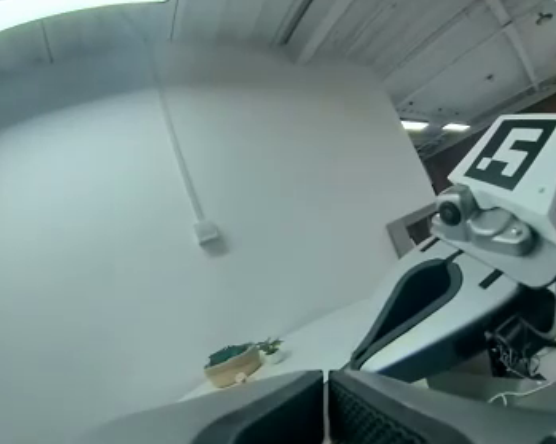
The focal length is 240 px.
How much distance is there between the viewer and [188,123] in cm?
125.9

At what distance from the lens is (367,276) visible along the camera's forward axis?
1.416 m

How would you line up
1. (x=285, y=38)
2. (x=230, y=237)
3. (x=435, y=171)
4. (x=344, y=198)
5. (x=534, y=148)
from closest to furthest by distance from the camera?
(x=534, y=148), (x=230, y=237), (x=344, y=198), (x=285, y=38), (x=435, y=171)

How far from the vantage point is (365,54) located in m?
2.115

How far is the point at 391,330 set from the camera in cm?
12.5

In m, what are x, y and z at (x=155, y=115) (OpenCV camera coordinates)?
(-0.656, -0.567, 1.203)

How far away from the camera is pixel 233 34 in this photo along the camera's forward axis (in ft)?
5.083

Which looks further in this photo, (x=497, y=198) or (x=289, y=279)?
(x=289, y=279)

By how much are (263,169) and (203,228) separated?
0.485 m

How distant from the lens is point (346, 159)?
64.79 inches

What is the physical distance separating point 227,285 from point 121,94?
116.4 centimetres

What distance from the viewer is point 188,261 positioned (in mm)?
1062

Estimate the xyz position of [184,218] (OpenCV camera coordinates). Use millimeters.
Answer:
(-437, -19, 1112)

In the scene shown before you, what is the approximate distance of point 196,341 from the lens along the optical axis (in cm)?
96.6

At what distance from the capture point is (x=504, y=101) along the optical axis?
3533 mm

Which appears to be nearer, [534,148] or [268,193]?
[534,148]

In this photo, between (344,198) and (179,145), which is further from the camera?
(344,198)

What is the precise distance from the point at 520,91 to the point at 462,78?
209.3 cm

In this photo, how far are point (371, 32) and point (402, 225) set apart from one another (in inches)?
71.54

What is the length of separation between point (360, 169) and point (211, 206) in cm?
109.4

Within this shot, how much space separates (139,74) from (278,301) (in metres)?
1.492

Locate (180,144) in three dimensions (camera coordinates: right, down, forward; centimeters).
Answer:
(-50.2, -40.2, 121.0)

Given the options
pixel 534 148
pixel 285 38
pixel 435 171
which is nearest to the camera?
pixel 534 148
